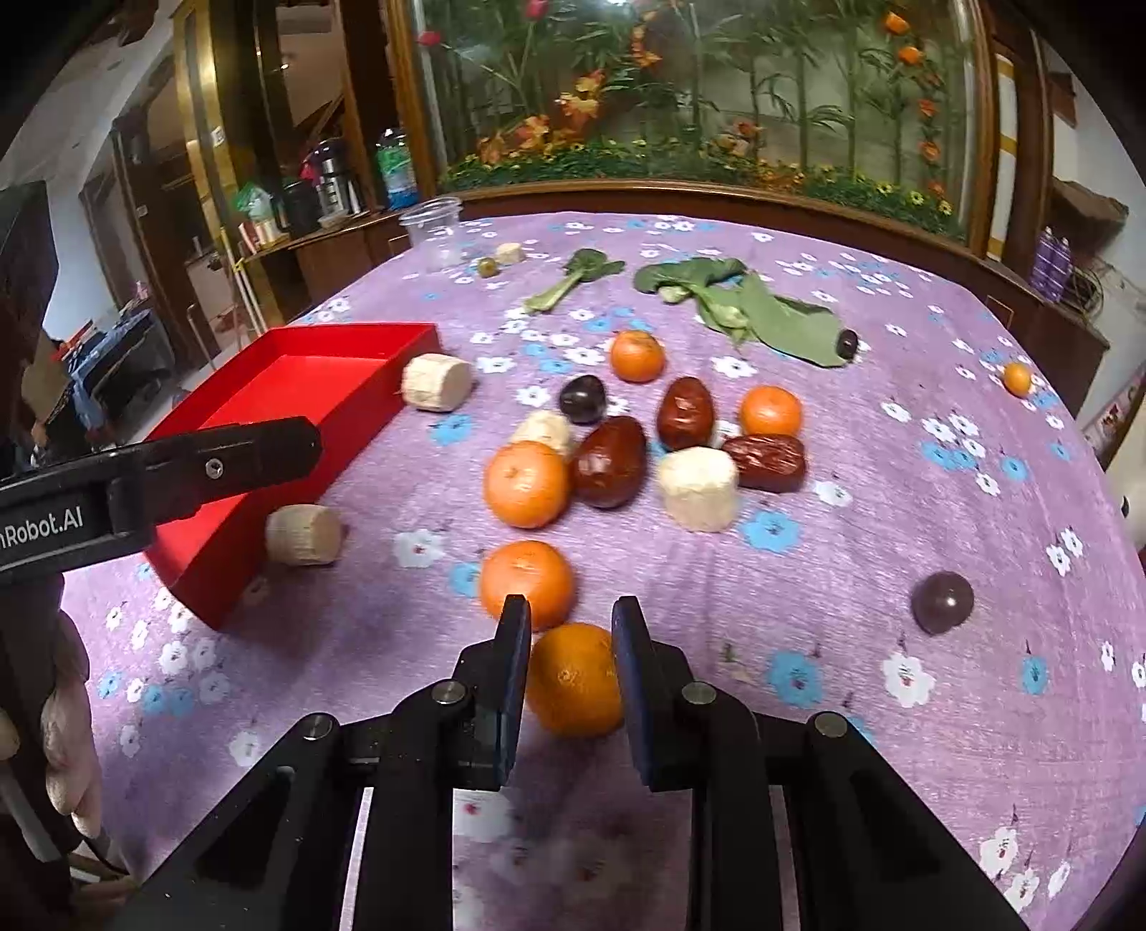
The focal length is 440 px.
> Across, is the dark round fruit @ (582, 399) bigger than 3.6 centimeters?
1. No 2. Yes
1
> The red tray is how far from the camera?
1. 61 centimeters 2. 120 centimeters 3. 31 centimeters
3
